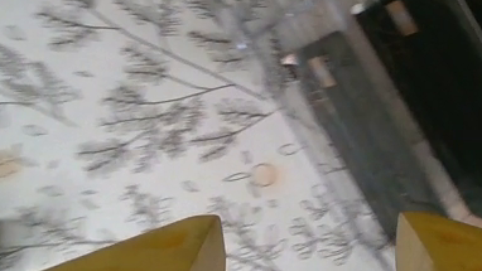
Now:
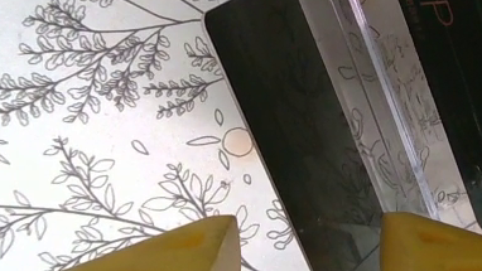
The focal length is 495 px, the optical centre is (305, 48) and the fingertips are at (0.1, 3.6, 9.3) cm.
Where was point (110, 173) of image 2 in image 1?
[171, 208]
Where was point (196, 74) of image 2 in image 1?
[226, 127]
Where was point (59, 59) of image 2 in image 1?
[128, 126]
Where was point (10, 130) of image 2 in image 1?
[96, 183]
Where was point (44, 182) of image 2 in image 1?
[121, 220]
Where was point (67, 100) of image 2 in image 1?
[135, 156]
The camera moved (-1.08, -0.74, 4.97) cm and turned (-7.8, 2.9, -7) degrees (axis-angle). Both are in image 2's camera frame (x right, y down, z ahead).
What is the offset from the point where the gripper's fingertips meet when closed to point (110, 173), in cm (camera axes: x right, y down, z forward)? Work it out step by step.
In image 1: (171, 208)
Lens distortion: small
Without the rotation = (171, 208) rotated by (7.8, -2.9, 7) degrees = (134, 120)
Shift in y = 120 - 173 = -53 px
Pixels from centre = 120 - 48 = 72 px
Depth = (focal length * move down - pixels from centre * move ahead) / shift = (495 * (-0.74) - 72 * 4.97) / (-53) = (-366.3 - 357.84) / (-53) = -724.14 / (-53) = 13.7 cm
Right of the camera = (x - centre x) * depth / focal length = (110 - 305) * 13.7 / 495 = -5.4 cm
Down from the camera = (y - centre y) * depth / focal length = (173 - 48) * 13.7 / 495 = 3.5 cm
Offset = (right, down, depth) - fingertips = (-5.4, 3.5, 13.7) - (0.1, 3.6, 9.3) = (-5.5, -0.1, 4.4) cm
Between the fingers? no
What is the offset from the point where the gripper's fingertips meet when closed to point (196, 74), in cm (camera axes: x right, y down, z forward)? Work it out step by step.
In image 1: (226, 127)
Lens distortion: small
Without the rotation = (226, 127) rotated by (7.8, -2.9, 7) degrees = (196, 48)
Shift in y = 48 - 74 = -26 px
Pixels from centre = 48 - 48 = 0 px
Depth = (focal length * move down - pixels from centre * move ahead) / shift = (495 * (-0.74) - 0 * 4.97) / (-26) = (-366.3 - 0) / (-26) = -366.3 / (-26) = 14.1 cm
Right of the camera = (x - centre x) * depth / focal length = (196 - 305) * 14.1 / 495 = -3.1 cm
Down from the camera = (y - centre y) * depth / focal length = (74 - 48) * 14.1 / 495 = 0.7 cm
Offset = (right, down, depth) - fingertips = (-3.1, 0.7, 14.1) - (0.1, 3.6, 9.3) = (-3.2, -2.9, 4.8) cm
Between the fingers? no
